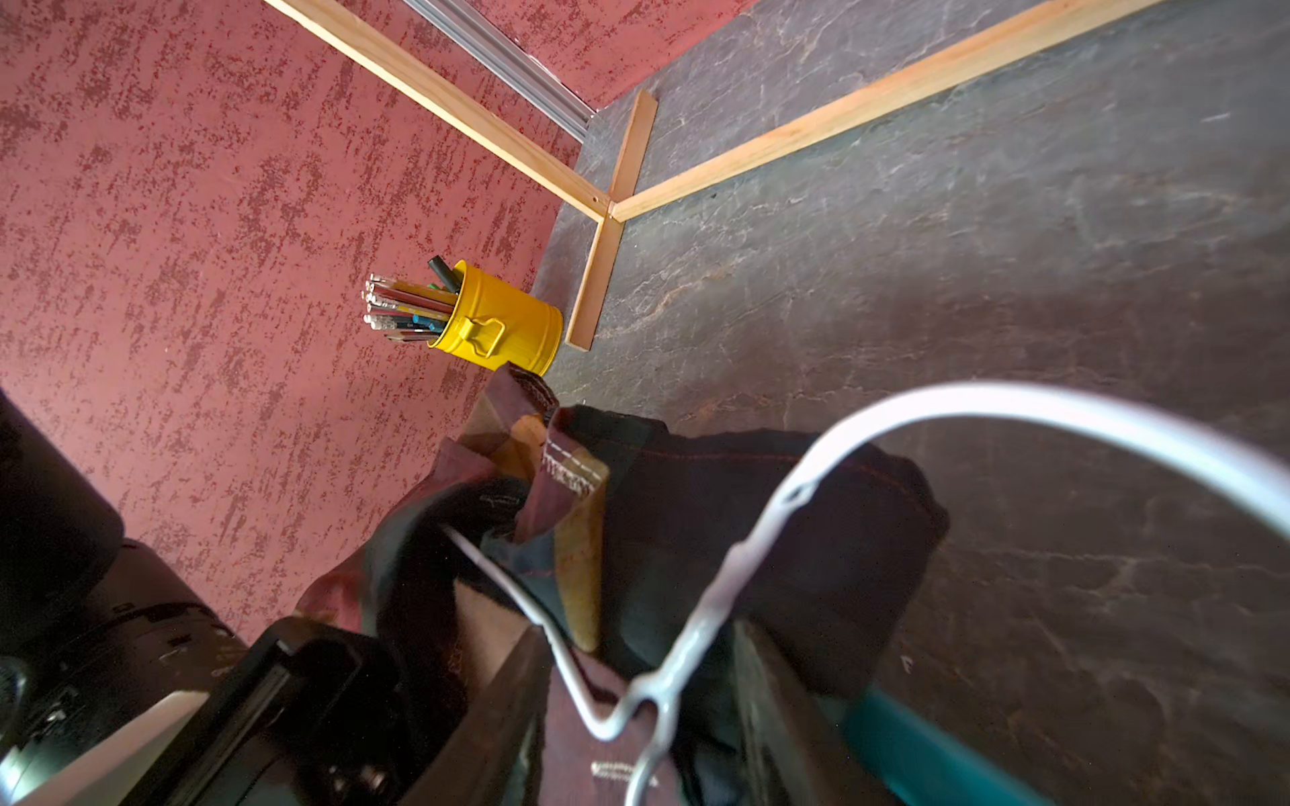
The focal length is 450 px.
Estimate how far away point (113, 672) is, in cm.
13.6
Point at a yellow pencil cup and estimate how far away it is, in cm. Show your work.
Location: (504, 326)
Opposite edges: (455, 306), (558, 346)
Size in the image = √((558 - 455)² + (346 - 306)²) = 110 px
Actual size ≈ 11.2 cm
Distance = focal length · actual size / size in the image = 450 · 11.2 / 110 = 45.8 cm
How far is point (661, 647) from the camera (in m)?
0.10
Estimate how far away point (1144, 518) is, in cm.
14.3
